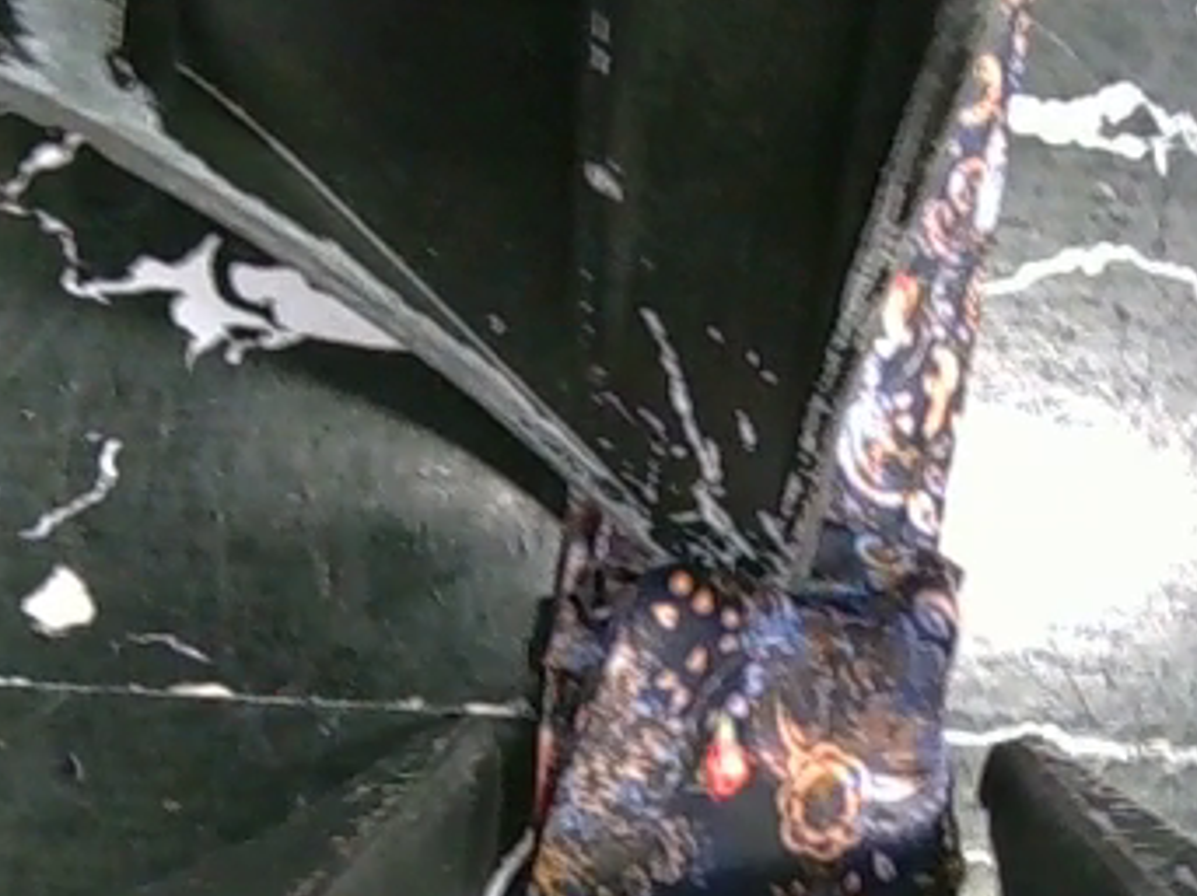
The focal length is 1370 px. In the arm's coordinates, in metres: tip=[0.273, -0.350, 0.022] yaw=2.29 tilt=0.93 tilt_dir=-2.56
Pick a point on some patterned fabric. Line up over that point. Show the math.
Patterned fabric: at (743, 768)
Going straight down, the gripper lands at: (736, 767)
Offset right in the picture ≈ -0.002 m
Offset up in the picture ≈ 0.001 m
Picture right, in the arm's axes = (cos(yaw), sin(yaw)) = (cos(2.29), sin(2.29)) = (-0.659, 0.752)
Picture up, in the arm's axes = (-sin(yaw), cos(yaw)) = (-0.752, -0.659)
Move = offset right × picture right + offset up × picture up = -0.002 × (-0.659, 0.752) + 0.001 × (-0.752, -0.659) = (0.001, -0.002) m
Goal = tip + move = (0.273, -0.350) + (0.001, -0.002) = (0.274, -0.352) m
Length of the move = √(0.001² + (-0.002)²) = 0.002 m
Lined up already (within 0.02 m)? 0.002 < 0.02, so yes
